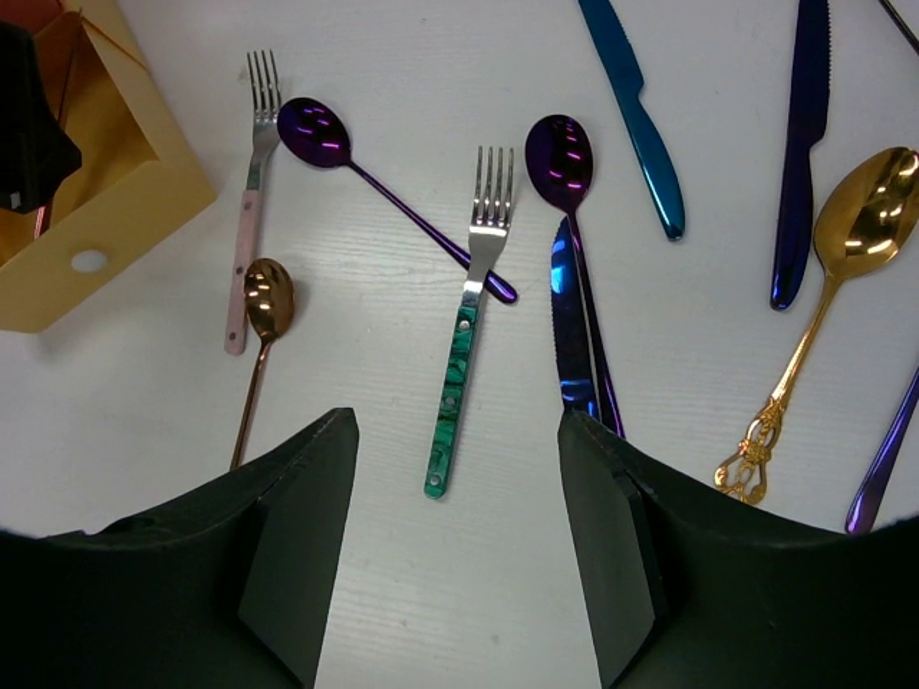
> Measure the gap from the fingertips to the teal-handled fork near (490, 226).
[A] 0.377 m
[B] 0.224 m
[B] 0.224 m
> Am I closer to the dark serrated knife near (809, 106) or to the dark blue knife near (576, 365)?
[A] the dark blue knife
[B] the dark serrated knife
[A] the dark blue knife
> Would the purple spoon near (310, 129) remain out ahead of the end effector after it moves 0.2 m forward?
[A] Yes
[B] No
[A] Yes
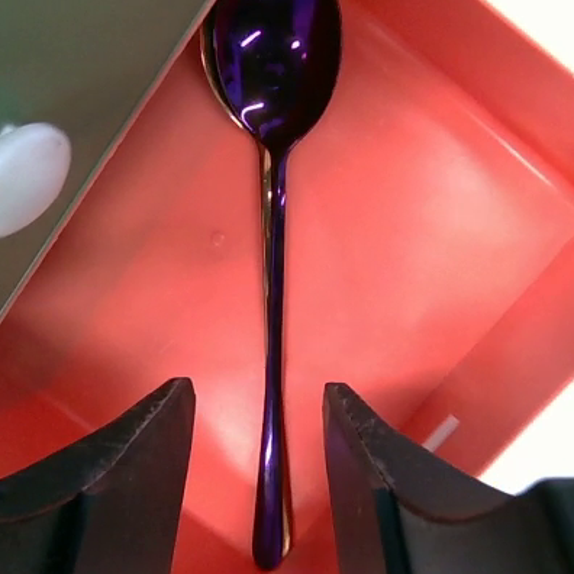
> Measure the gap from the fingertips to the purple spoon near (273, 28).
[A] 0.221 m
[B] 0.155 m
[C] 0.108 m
[C] 0.108 m
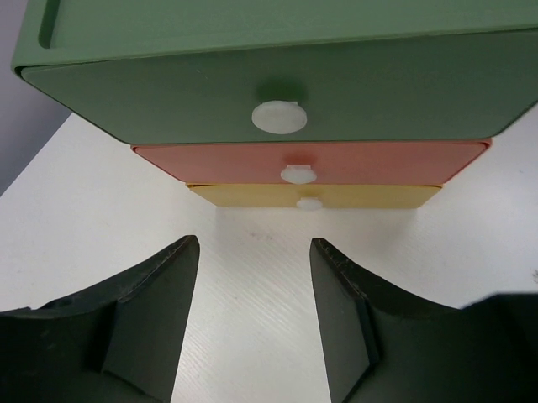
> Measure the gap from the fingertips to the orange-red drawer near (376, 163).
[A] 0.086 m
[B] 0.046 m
[A] 0.086 m
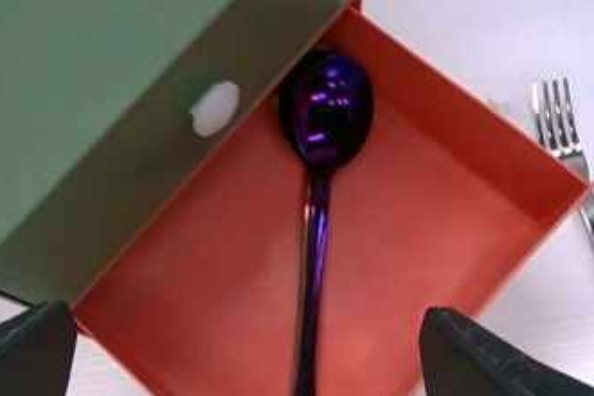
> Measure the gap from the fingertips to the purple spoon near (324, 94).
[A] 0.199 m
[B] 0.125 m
[A] 0.199 m
